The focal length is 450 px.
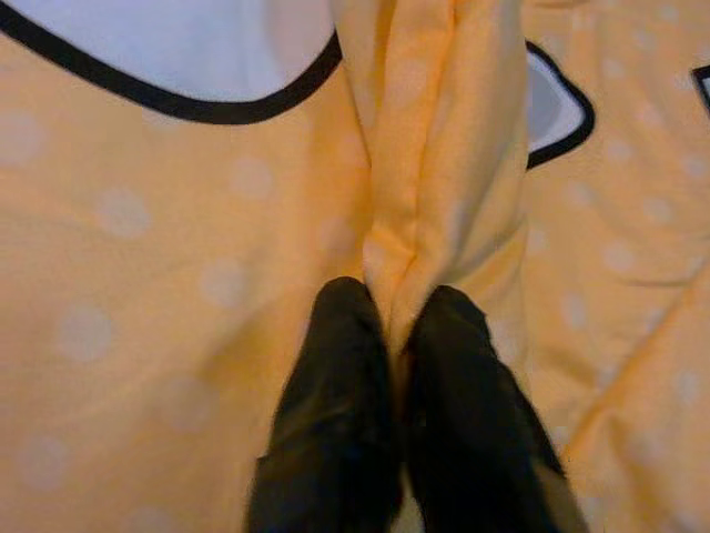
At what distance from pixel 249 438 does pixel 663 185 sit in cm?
17.1

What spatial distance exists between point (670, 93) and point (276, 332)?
0.19 m

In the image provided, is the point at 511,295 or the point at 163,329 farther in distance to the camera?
the point at 511,295

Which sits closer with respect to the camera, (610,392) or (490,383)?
(490,383)

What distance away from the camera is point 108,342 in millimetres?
95

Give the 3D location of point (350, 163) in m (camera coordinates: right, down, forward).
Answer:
(-0.001, -0.026, 0.117)

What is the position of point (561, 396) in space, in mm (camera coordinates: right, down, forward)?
(63, 41, 137)

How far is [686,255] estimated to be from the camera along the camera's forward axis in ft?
0.53

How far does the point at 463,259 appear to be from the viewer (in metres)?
0.09

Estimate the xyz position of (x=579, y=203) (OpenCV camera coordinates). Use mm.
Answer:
(80, -21, 160)

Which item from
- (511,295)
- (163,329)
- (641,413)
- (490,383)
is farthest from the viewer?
(641,413)

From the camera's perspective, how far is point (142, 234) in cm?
10.1

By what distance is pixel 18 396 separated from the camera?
3.61 inches

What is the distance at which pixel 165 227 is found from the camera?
103 millimetres

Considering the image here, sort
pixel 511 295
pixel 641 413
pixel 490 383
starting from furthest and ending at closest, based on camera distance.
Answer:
pixel 641 413, pixel 511 295, pixel 490 383

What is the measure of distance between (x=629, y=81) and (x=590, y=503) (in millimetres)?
162

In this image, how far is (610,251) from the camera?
15.6 centimetres

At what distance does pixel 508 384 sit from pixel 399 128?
0.06 m

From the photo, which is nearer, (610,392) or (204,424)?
(204,424)

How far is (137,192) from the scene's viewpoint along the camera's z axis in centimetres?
10.2

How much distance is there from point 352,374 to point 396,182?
0.05 m

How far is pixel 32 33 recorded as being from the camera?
4.00 inches

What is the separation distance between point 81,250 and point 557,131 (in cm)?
15.9
